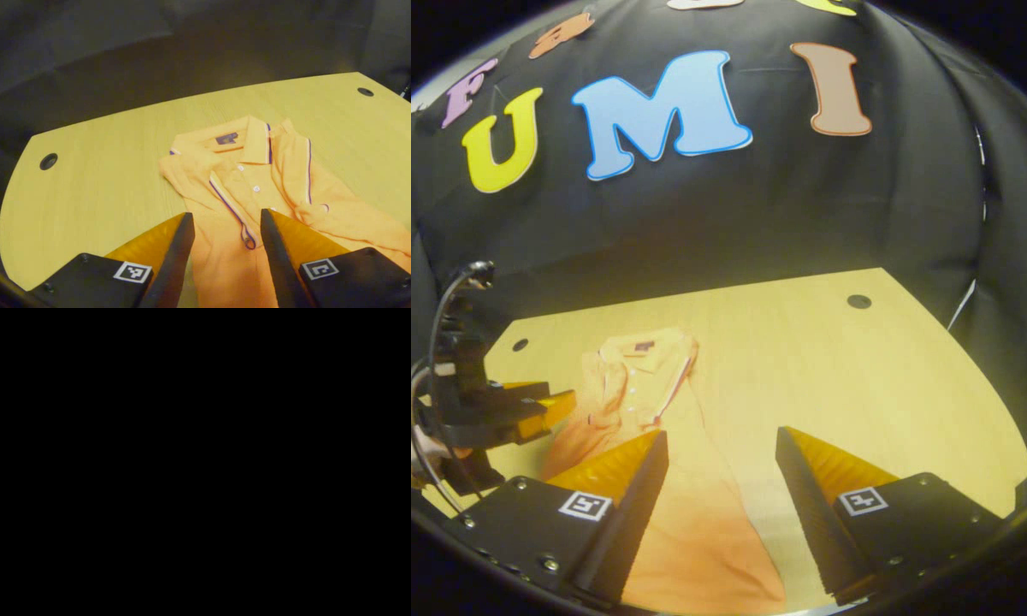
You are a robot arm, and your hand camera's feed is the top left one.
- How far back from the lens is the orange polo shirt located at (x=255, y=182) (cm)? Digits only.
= 27.6
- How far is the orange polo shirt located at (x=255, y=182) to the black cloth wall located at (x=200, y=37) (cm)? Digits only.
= 37.2
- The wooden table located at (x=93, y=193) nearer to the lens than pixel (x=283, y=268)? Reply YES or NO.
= NO.
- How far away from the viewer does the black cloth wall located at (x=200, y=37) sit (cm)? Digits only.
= 38.6
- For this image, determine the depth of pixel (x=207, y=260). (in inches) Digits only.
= 7.9
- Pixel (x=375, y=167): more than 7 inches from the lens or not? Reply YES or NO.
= YES.
